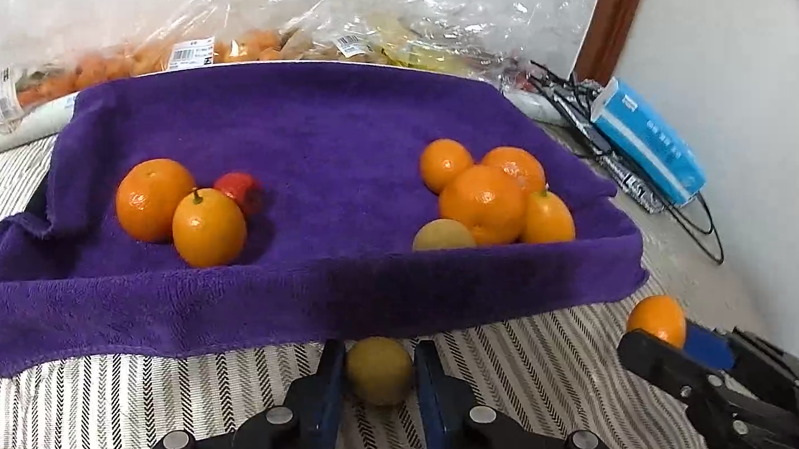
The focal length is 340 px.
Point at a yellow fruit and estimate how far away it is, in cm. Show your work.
Pixel: (444, 236)
Edge pixels: (415, 236), (469, 231)
Span in pixels = √((469 - 415)² + (236 - 231)²) = 54 px
True span ≈ 2.4 cm
Distance from the camera = focal length · true span / span in pixels = 340 · 2.4 / 54 = 15.1 cm
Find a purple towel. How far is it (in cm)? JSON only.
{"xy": [301, 121], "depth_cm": 22.9}
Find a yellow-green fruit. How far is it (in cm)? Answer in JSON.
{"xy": [379, 375], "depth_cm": 10.8}
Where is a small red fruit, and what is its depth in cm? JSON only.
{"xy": [240, 191], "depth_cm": 14.5}
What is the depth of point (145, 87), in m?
0.19
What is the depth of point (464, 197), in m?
0.15
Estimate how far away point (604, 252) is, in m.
0.15
